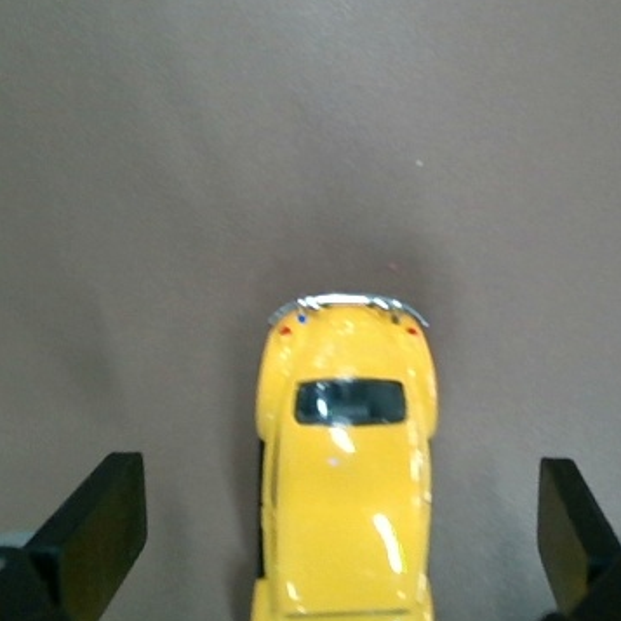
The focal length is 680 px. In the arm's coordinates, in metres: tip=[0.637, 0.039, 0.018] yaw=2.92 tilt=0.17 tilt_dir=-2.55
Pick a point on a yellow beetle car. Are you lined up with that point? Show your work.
Yellow beetle car: pixel (347, 390)
Where the gripper would land: (347, 473)
Offset right in the image ≈ 0.000 m
Offset up in the image ≈ 0.020 m
Image right, in the arm's axes = (cos(yaw), sin(yaw)) = (cos(2.92), sin(2.92)) = (-0.976, 0.220)
Image up, in the arm's axes = (-sin(yaw), cos(yaw)) = (-0.220, -0.976)
Move = offset right · image right + offset up · image up = 0.000 · (-0.976, 0.220) + 0.020 · (-0.220, -0.976) = (-0.004, -0.020) m
New position = tip + move = (0.637, 0.039) + (-0.004, -0.020) = (0.633, 0.019) m
Length of the move = √((-0.004)² + (-0.020)²) = 0.02040 m
Lined up (within 0.02 m)? 0.02040 ≥ 0.02, so no
